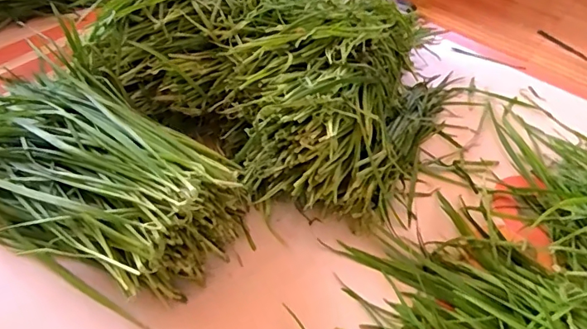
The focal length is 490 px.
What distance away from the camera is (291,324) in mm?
406

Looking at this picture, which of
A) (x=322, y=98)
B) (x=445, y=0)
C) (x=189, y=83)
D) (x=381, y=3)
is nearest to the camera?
(x=322, y=98)

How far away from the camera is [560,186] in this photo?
0.544 metres

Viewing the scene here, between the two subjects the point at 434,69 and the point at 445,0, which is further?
the point at 445,0

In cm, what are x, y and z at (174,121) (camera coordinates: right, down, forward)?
(-13.2, -4.8, 53.3)

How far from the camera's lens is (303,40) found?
20.13 inches

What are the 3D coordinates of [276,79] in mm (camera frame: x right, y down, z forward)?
(-16, -83, 472)

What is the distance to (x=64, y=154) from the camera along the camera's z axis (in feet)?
1.388

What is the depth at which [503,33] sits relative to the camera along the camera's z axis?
2.161m

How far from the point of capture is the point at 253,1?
562 mm

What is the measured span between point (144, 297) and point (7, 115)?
0.237 m

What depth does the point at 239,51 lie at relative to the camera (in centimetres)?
50.6

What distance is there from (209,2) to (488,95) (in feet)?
1.309

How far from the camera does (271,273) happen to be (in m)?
0.440

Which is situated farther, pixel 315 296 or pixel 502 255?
pixel 502 255

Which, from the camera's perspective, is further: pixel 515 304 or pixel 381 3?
pixel 381 3

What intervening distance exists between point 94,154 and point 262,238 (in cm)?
16.9

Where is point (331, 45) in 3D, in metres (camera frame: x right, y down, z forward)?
(0.042, -0.132, 0.534)

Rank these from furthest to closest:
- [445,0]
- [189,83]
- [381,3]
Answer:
1. [445,0]
2. [381,3]
3. [189,83]

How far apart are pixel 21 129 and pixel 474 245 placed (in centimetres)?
44.5

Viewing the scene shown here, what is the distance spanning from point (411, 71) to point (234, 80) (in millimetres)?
308

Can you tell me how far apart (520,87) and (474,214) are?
281 mm

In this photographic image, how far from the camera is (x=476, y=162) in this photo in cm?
57.5
